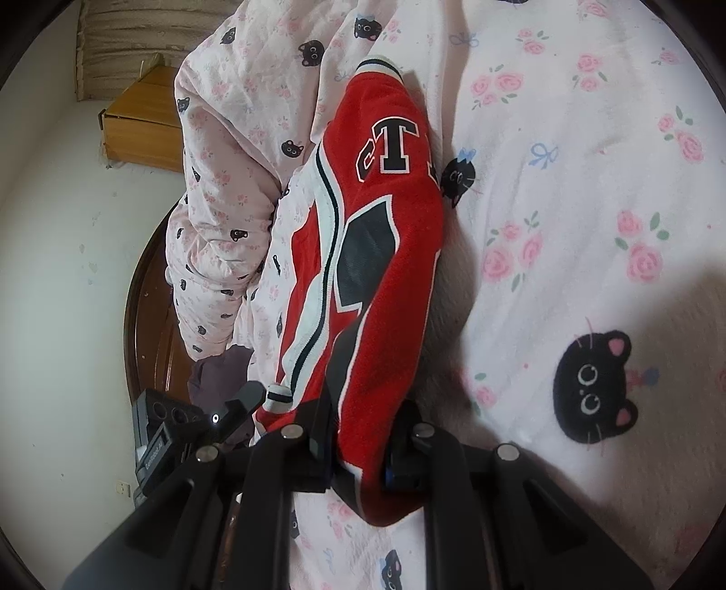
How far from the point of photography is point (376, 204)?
110 millimetres

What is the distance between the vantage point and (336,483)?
8.2 cm

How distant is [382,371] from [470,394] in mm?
33

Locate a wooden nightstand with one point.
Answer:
(141, 122)

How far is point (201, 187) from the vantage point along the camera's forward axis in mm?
378

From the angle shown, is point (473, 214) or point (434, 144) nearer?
point (473, 214)

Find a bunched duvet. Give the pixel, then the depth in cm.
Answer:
(218, 204), 39.5 cm

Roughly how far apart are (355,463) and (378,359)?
35mm

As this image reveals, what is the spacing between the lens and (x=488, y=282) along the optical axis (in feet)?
0.297

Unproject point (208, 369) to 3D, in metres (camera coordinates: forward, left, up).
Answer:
(0.460, 0.275, -0.117)

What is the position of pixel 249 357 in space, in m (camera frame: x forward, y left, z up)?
(0.483, 0.195, -0.094)

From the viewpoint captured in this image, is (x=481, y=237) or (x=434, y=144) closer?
(x=481, y=237)

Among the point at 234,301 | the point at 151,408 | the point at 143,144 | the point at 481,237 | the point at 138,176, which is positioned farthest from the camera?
the point at 138,176

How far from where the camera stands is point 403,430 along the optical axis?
85 millimetres

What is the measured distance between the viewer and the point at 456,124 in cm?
11.4

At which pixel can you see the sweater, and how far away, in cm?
(390, 254), 10.3 cm

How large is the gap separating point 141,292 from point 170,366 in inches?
17.47

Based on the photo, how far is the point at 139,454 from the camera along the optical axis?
15.3 cm

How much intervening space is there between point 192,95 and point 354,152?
0.349m

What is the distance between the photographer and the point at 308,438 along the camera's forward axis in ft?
0.265
